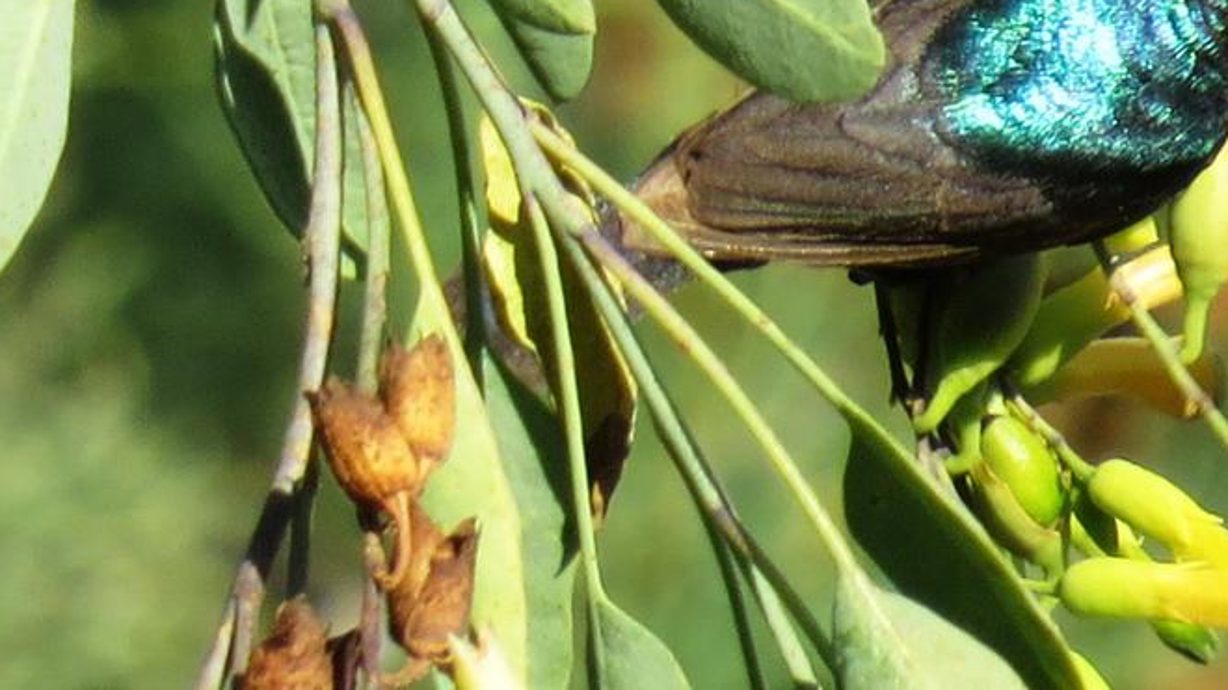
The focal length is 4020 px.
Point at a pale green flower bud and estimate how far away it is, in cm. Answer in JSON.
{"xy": [1208, 235], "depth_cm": 36.3}
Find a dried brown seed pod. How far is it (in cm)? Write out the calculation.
Pixel: (438, 596)
Edge pixels: (412, 655), (471, 521)
Size in pixels = sqrt((471 - 412)^2 + (655 - 521)^2) = 146 px
Actual size: about 1.0 cm
Distance = focal length * actual size / size in pixels = 4020 * 1.0 / 146 = 27.5 cm
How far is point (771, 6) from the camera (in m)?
0.298
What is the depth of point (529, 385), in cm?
31.6
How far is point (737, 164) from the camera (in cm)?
42.9
